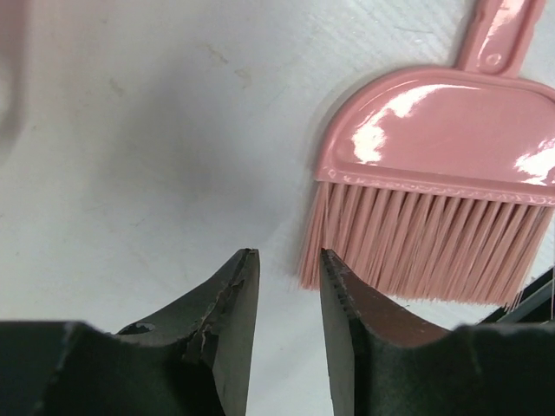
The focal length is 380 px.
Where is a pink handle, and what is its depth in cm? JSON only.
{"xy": [505, 19], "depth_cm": 14.5}
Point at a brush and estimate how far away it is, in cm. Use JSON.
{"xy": [453, 153], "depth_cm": 17.1}
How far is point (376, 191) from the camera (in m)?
0.179
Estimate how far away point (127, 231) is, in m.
0.184
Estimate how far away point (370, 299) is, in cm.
9.3
